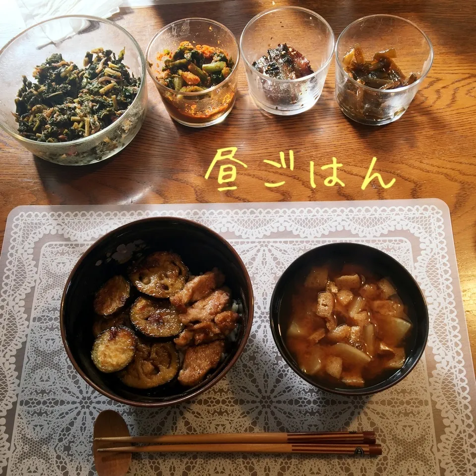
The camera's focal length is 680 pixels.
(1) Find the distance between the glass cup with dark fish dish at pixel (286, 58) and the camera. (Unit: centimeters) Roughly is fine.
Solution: approx. 61 cm
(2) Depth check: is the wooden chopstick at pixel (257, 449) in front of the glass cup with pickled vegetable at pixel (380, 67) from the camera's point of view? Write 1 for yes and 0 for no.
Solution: 1
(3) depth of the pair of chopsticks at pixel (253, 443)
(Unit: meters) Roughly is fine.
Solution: approx. 0.52 m
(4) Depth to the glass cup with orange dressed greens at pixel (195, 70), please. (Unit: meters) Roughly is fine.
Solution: approx. 0.60 m
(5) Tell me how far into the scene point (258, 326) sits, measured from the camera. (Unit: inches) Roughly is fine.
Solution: approx. 22 in
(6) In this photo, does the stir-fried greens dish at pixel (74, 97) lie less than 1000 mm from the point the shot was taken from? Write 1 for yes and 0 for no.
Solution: 1
